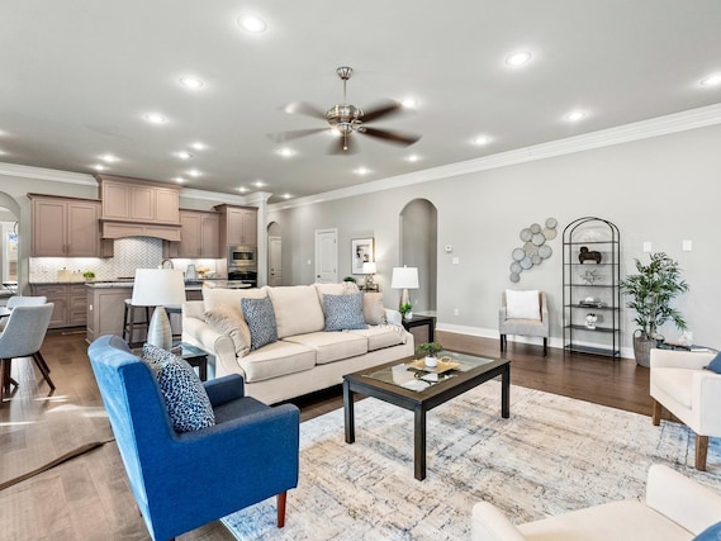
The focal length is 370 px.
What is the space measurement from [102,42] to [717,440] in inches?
209

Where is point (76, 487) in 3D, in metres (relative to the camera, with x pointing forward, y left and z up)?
(2.03, 1.53, -1.17)

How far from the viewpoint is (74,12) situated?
2569 millimetres

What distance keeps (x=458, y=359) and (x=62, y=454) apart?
9.16 feet

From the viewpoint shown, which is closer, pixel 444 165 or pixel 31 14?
pixel 31 14

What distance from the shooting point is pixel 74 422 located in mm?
2881

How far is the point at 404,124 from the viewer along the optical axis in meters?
4.56

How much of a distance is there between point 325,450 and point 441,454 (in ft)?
2.42

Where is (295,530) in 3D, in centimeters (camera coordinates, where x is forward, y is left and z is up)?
(169, 29, -117)

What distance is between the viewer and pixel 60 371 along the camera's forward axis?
13.9 feet

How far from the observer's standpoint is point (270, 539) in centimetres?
164

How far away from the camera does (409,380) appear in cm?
243

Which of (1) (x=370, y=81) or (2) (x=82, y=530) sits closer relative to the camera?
(2) (x=82, y=530)

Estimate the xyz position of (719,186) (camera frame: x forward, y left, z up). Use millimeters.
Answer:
(4143, -3988, 930)

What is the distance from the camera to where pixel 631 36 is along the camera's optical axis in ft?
9.17

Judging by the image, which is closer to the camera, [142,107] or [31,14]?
[31,14]

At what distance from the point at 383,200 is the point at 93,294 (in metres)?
5.26

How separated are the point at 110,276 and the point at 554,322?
26.8 ft

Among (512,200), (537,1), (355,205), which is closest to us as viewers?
(537,1)

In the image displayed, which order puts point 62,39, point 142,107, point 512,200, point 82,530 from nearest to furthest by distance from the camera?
point 82,530 → point 62,39 → point 142,107 → point 512,200

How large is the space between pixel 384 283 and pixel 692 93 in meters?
5.41

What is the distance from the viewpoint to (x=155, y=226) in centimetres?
765

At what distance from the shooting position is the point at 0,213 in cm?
991
